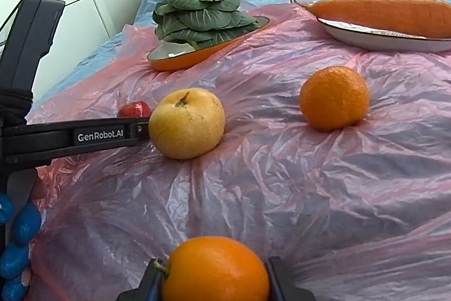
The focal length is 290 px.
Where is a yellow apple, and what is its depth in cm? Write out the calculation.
Position in the image: (187, 121)
Edge pixels: (149, 133), (224, 114)
Size in pixels = sqrt((224 - 149)**2 + (133 - 114)**2) = 77 px
Actual size ~ 5.1 cm
Distance = focal length * actual size / size in pixels = 290 * 5.1 / 77 = 19.2 cm
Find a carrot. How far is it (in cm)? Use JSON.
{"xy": [428, 17], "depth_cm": 20.1}
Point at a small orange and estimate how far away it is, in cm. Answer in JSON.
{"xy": [334, 98], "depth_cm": 15.1}
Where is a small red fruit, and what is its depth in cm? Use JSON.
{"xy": [135, 109], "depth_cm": 22.8}
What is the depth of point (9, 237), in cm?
14.9
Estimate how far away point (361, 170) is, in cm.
12.9
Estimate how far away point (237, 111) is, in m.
0.207
